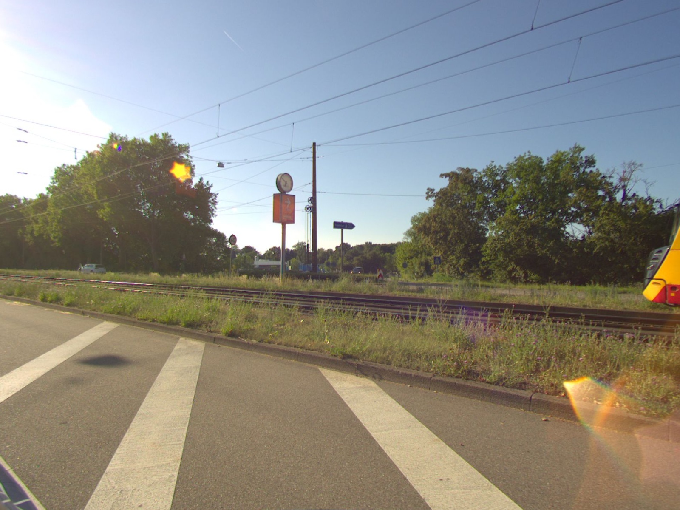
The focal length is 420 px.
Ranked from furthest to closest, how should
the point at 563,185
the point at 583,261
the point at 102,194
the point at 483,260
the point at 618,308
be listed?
the point at 102,194
the point at 483,260
the point at 563,185
the point at 583,261
the point at 618,308

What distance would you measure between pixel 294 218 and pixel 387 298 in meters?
7.80

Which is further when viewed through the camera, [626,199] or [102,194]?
[102,194]

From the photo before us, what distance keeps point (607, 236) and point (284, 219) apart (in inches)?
928

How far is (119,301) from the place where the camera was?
1020cm

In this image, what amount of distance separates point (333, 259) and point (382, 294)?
40669mm

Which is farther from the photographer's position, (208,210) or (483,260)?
(208,210)

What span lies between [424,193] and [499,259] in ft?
36.1

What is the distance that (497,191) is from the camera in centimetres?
4222

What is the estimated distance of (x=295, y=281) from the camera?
19.5 meters

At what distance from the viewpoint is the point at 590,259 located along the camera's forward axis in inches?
1338

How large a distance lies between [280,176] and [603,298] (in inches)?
537

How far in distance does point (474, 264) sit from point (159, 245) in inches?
2021

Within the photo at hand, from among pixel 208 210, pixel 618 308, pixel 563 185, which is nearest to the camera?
pixel 618 308

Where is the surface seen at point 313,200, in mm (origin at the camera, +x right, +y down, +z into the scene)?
(-2305, -4581, 36922)

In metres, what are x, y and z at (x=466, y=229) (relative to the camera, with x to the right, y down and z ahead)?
(13.28, -2.64, 45.12)

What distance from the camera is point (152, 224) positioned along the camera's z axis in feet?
191

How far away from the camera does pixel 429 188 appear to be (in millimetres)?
45105

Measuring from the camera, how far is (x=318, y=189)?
3674 cm

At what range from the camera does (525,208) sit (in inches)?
1557

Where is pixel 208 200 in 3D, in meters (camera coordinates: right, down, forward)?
(-17.59, -6.99, 55.80)

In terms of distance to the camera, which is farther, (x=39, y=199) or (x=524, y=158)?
(x=39, y=199)

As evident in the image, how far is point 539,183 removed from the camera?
35.8 metres
